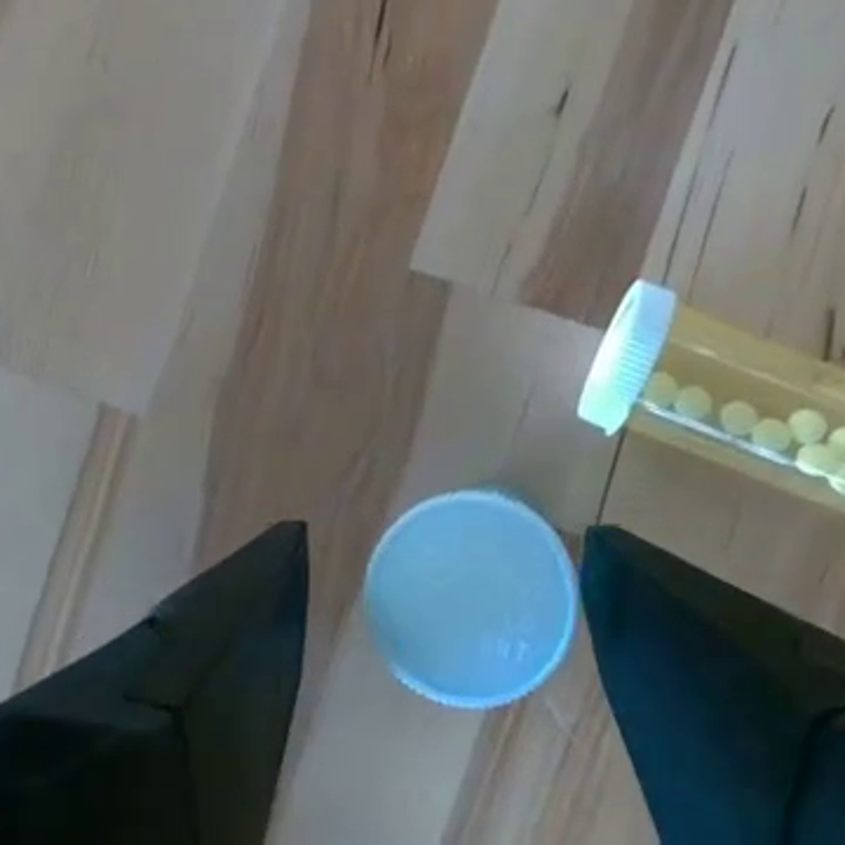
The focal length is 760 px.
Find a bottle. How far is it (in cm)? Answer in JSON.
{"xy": [695, 386], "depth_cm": 15.3}
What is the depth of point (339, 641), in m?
0.17
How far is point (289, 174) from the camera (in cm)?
16.8
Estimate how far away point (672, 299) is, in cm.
14.5
